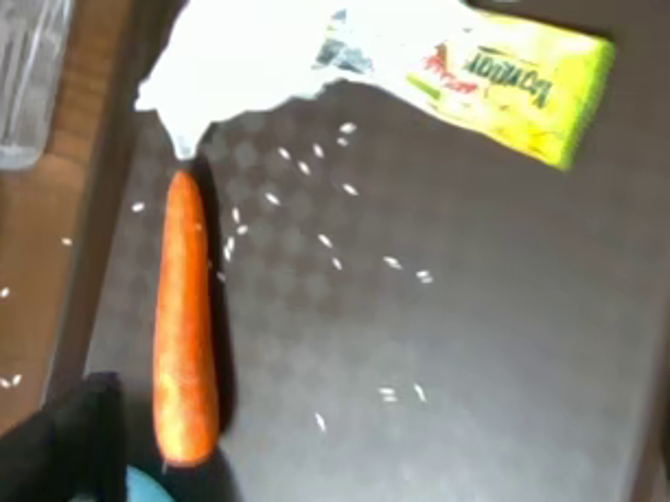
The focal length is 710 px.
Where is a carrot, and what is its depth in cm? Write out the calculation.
Position in the image: (182, 356)
Opposite edges: (186, 174), (186, 465)
Apparent span = 465 - 174 = 291 px
Actual span: about 13.6 cm
Distance from the camera = focal length * actual span / apparent span = 710 * 13.6 / 291 = 33.2 cm
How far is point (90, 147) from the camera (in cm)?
38.4
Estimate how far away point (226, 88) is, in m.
0.35
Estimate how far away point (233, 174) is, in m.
0.35
